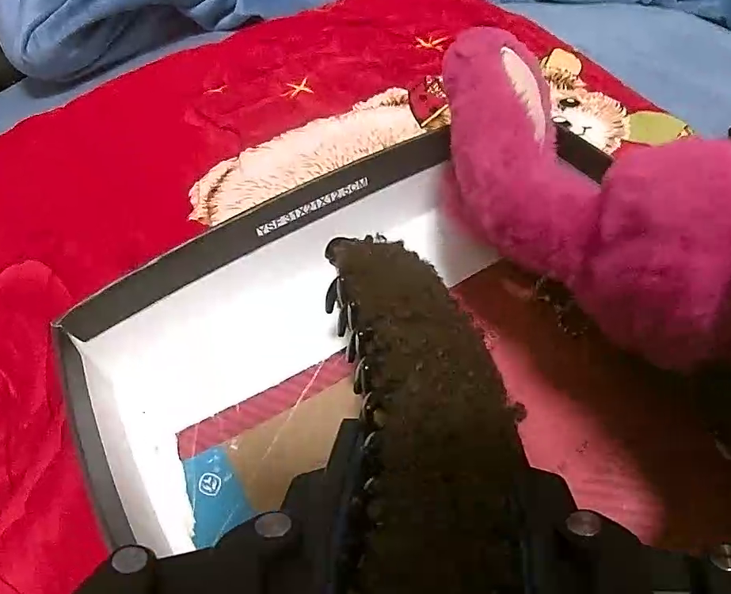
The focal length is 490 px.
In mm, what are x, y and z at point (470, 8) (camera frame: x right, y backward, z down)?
(90, -388, -271)

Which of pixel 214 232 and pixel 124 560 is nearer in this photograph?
pixel 124 560

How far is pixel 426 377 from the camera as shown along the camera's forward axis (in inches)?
4.42

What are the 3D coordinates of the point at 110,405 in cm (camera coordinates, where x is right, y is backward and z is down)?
(-8.4, -14.0, 3.5)

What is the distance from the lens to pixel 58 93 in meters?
0.427

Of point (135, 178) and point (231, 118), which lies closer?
point (135, 178)

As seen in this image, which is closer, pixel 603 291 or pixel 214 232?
pixel 603 291

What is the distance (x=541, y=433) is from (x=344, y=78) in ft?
0.903

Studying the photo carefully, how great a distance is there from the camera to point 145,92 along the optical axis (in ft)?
1.112

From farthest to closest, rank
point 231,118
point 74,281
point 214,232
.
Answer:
1. point 231,118
2. point 74,281
3. point 214,232

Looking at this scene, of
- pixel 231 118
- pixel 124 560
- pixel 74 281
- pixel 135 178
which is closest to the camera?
pixel 124 560

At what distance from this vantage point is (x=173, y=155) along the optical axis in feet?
0.911

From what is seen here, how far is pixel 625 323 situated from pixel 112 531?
0.143 metres

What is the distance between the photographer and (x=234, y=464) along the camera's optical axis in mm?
138

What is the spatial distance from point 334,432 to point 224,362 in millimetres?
45

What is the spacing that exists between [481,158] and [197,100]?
258 mm

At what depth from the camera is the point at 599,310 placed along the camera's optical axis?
0.121 meters

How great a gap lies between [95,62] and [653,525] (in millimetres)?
597

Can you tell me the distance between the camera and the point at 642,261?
0.101 m

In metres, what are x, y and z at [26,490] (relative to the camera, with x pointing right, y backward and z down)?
(-0.136, -0.144, 0.073)

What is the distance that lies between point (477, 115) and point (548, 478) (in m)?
0.113

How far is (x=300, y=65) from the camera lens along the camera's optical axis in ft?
1.108

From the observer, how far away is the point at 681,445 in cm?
12.5
